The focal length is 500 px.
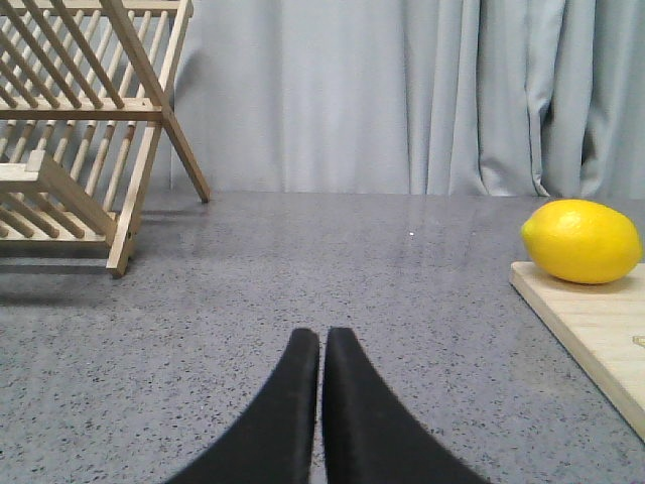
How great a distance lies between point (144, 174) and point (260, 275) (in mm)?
163

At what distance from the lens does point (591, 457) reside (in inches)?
9.56

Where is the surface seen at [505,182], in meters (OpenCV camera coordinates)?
(0.280, -0.061, 0.767)

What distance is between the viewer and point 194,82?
0.738m

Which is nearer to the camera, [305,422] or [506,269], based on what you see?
[305,422]

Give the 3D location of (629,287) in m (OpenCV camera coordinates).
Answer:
(0.240, 0.052, 0.394)

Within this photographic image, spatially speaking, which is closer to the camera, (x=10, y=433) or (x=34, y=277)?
(x=10, y=433)

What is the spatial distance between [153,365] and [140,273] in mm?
165

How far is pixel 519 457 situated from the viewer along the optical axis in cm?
24.3

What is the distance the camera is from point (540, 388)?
29.7 cm

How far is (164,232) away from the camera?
58.6cm

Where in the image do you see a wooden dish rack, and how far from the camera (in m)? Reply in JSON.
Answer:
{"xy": [71, 132], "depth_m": 0.528}

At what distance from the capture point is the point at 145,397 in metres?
0.288

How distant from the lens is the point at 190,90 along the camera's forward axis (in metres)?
0.742

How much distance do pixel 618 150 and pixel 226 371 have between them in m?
0.696

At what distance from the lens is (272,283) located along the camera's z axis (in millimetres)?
445

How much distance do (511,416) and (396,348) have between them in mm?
88

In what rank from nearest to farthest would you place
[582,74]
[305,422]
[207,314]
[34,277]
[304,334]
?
[305,422] < [304,334] < [207,314] < [34,277] < [582,74]
